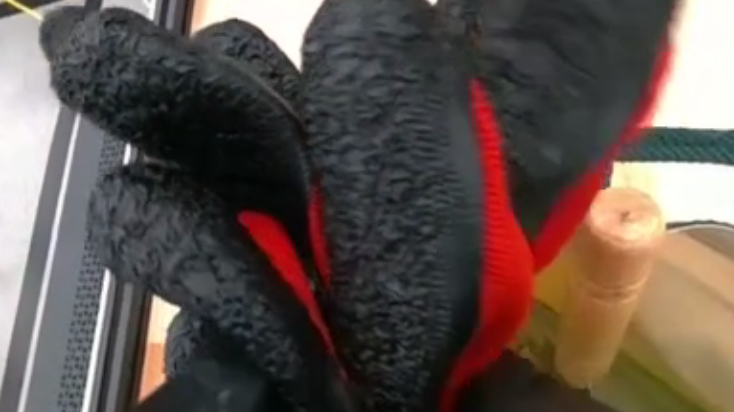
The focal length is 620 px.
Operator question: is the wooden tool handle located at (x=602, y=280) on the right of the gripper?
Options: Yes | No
Yes
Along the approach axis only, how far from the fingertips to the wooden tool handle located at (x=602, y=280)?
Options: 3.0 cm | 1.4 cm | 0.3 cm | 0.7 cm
3.0 cm
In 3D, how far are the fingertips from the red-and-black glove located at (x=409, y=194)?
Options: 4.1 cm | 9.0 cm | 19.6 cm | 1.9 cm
4.1 cm
